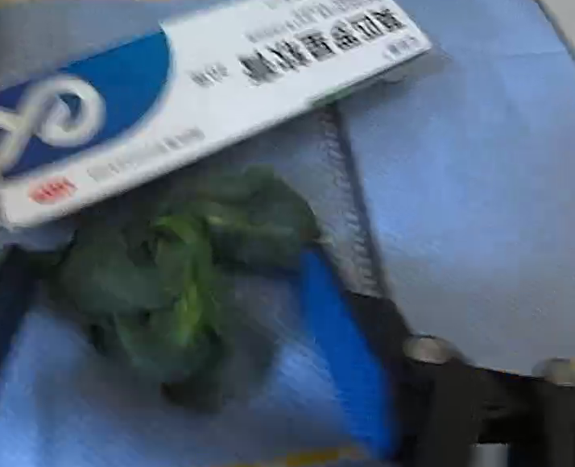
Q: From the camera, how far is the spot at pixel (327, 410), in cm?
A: It's about 12.2 cm away.
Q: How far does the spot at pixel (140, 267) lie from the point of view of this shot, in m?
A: Around 0.111 m.
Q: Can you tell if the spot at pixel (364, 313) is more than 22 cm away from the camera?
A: no
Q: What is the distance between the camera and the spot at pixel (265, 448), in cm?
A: Roughly 11.7 cm from the viewpoint.
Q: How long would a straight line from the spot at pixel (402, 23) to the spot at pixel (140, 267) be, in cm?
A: That's roughly 10.8 cm.
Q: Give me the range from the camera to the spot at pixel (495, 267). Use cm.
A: About 14.7 cm from the camera.
